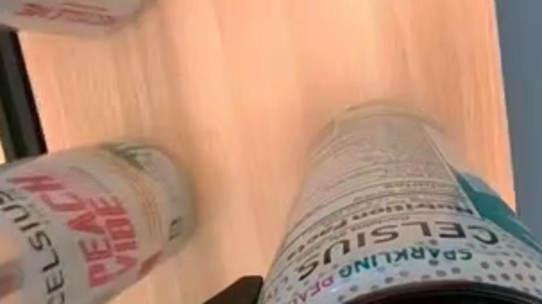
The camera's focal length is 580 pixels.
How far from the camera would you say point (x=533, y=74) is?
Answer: about 24.5 centimetres
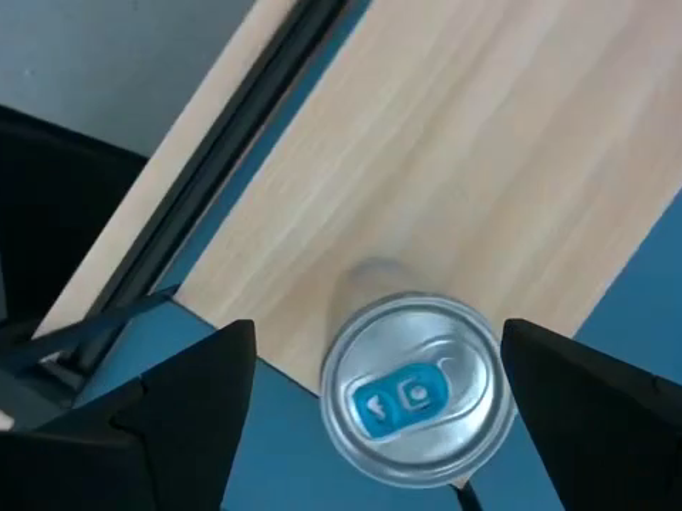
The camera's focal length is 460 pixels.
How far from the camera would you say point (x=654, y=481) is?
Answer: about 6.2 centimetres
